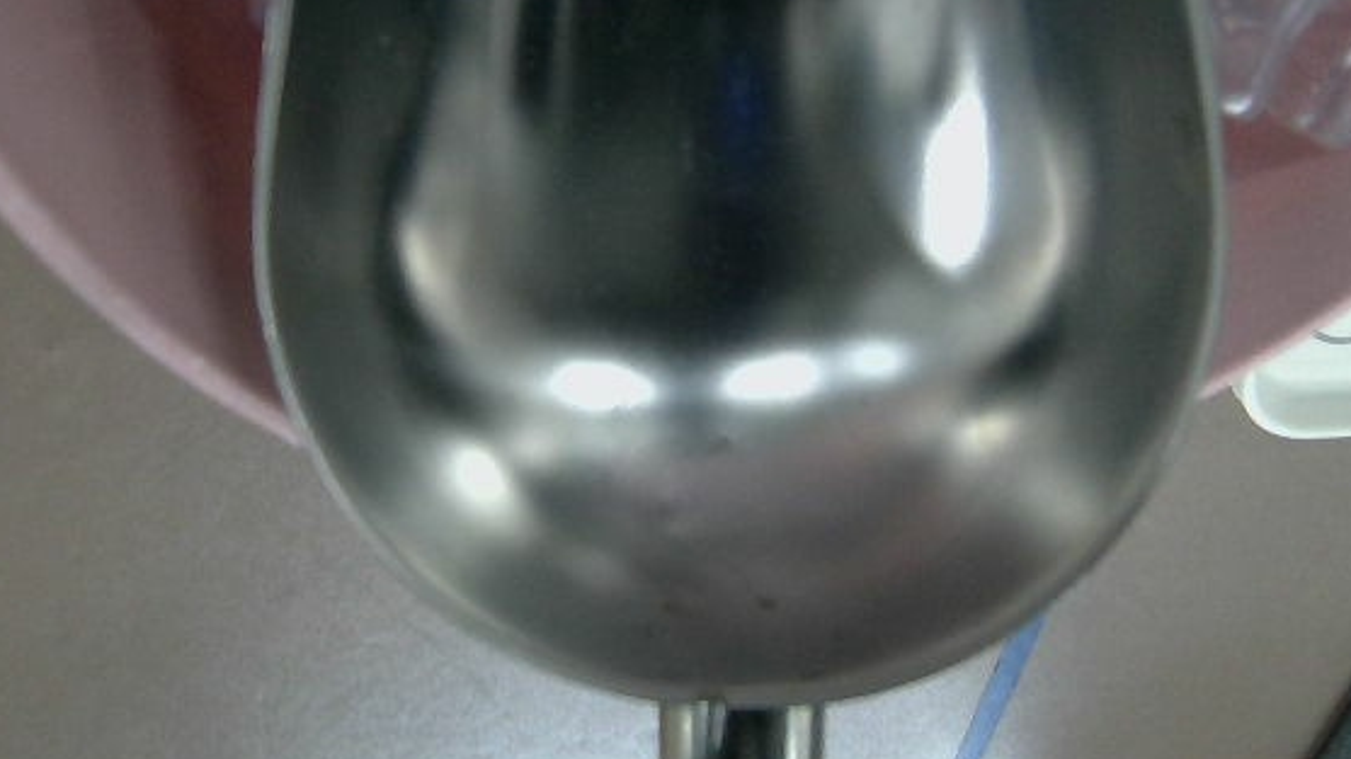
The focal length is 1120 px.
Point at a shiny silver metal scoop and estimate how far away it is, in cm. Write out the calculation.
Position in the image: (660, 440)
Opposite edges: (263, 288), (1211, 288)
Span in the image = 1211 − 263 = 948 px
Actual span ≈ 10.8 cm
Distance = focal length × actual span / span in the image = 1120 × 10.8 / 948 = 12.8 cm
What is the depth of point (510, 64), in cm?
13.0
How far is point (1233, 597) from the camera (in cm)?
35.1
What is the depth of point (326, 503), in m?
0.253
